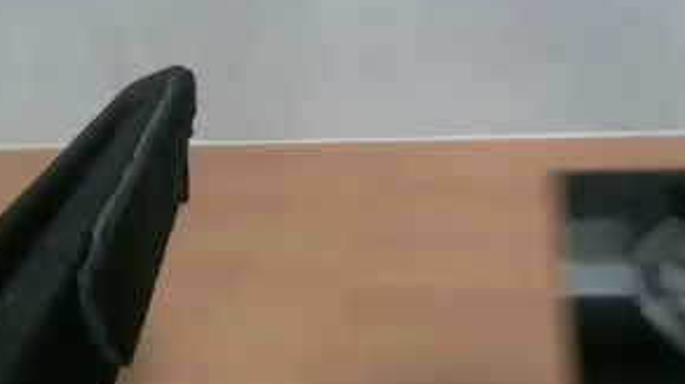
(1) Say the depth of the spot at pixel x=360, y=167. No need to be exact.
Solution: 0.87 m.
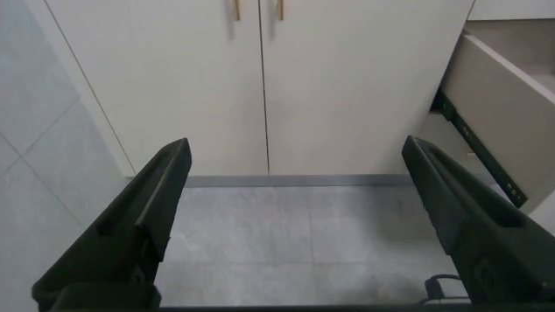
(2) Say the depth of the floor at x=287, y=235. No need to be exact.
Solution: 0.88 m.
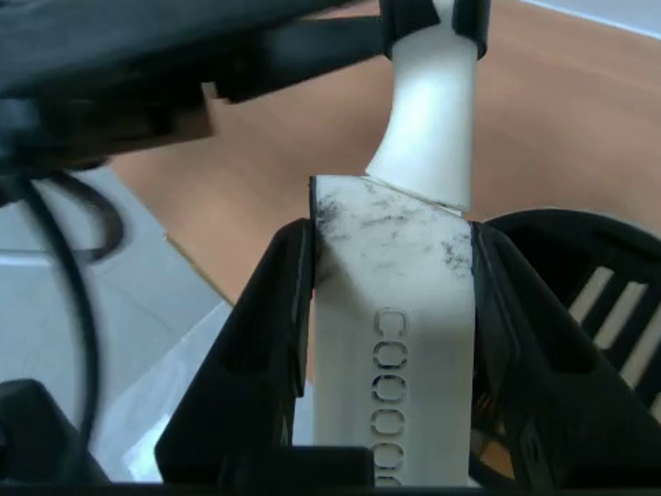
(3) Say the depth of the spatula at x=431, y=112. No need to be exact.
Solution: 0.13 m.
